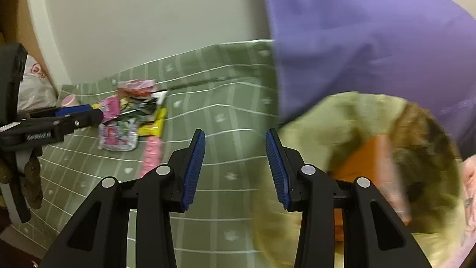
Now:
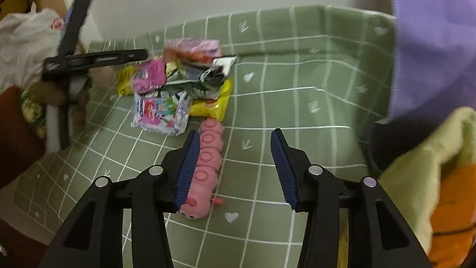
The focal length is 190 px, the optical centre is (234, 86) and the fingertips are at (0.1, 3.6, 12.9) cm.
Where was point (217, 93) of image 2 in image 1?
[153, 116]
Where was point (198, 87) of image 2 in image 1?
[142, 114]
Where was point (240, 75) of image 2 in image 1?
[172, 103]
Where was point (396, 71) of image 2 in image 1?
[281, 80]
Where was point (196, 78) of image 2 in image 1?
[139, 107]
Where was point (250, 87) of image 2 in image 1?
[178, 111]
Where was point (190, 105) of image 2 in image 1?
[138, 127]
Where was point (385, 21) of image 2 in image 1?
[266, 44]
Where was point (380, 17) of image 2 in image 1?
[261, 43]
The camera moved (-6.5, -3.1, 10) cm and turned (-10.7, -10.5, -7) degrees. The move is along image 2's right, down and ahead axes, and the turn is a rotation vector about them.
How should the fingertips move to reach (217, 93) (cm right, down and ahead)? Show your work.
Same point in image 1: (153, 116)
Lens distortion: too large to triangulate
Estimated depth: about 24.4 cm
Right of the camera = (x - centre x) * depth / focal length = (217 - 234) * 24.4 / 190 = -2.2 cm
Down from the camera = (y - centre y) * depth / focal length = (93 - 86) * 24.4 / 190 = 0.9 cm
Offset = (right, down, depth) - fingertips = (-2.2, 0.9, 24.4) - (0.1, 3.6, 12.9) = (-2.3, -2.7, 11.5) cm
Is that point where the fingertips would close? no
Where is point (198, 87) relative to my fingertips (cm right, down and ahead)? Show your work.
Same point in image 1: (142, 114)
Lens distortion: too large to triangulate
Estimated depth: about 25.6 cm
Right of the camera = (x - centre x) * depth / focal length = (198 - 234) * 25.6 / 190 = -4.9 cm
Down from the camera = (y - centre y) * depth / focal length = (87 - 86) * 25.6 / 190 = 0.1 cm
Offset = (right, down, depth) - fingertips = (-4.9, 0.1, 25.6) - (0.1, 3.6, 12.9) = (-5.0, -3.5, 12.7) cm
Is that point where the fingertips would close? no
